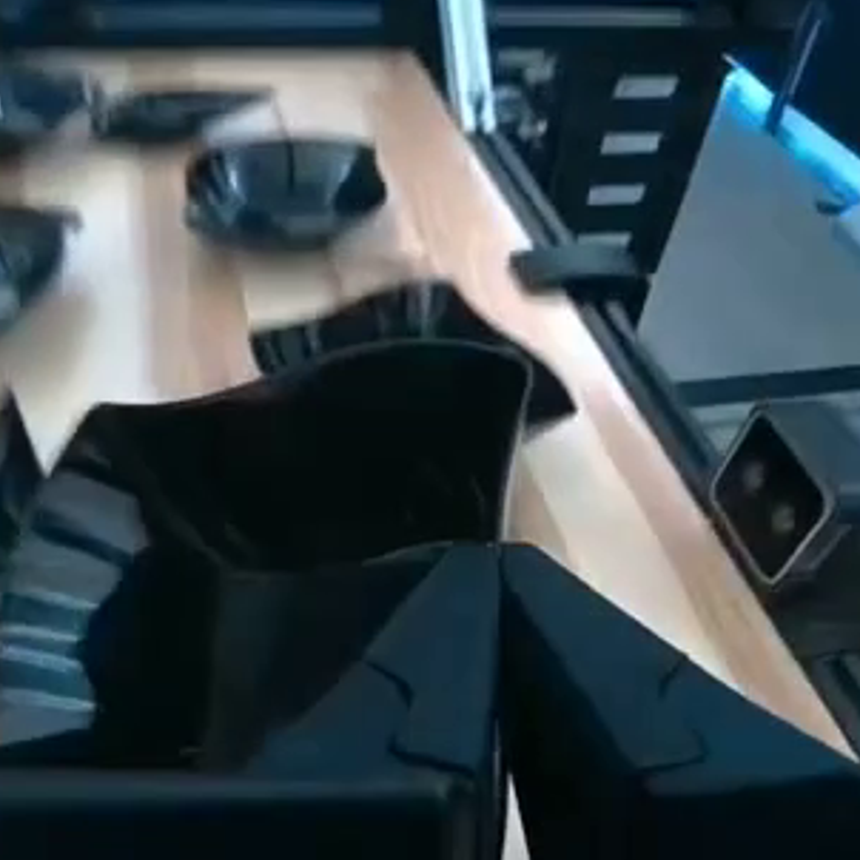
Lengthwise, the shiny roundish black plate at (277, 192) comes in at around 87 mm.
